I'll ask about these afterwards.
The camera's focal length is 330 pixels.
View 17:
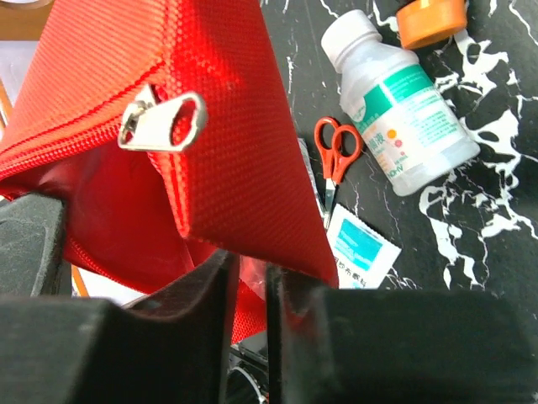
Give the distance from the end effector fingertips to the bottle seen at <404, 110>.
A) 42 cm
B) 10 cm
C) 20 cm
B
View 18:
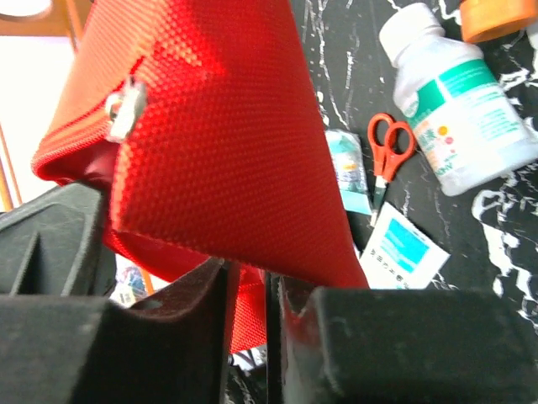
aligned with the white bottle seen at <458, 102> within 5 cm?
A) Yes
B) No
B
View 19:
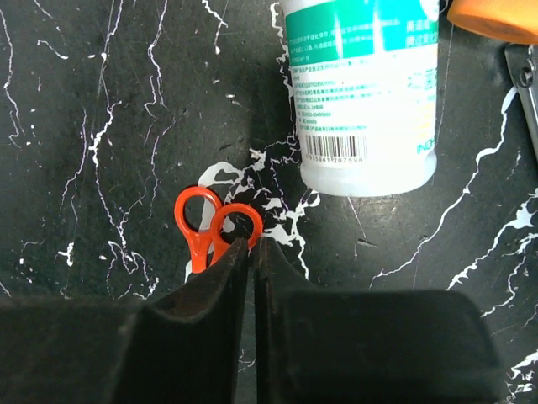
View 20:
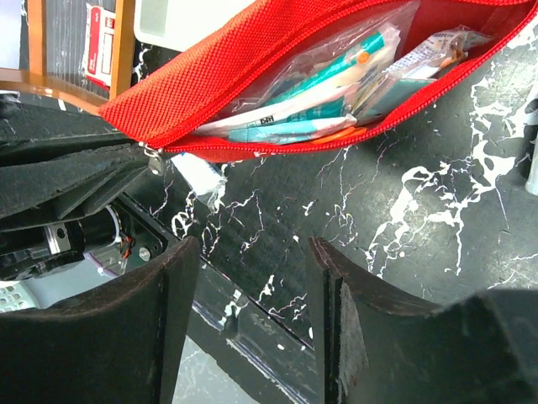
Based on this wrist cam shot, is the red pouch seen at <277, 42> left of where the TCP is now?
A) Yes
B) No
B
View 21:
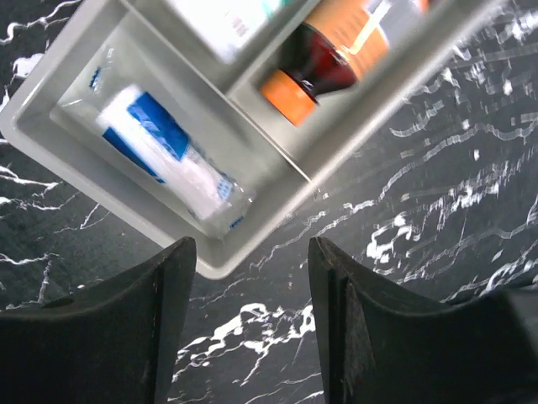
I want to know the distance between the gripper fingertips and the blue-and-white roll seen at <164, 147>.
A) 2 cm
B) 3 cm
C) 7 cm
C
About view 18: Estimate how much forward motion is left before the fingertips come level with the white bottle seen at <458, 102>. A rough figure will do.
5 cm
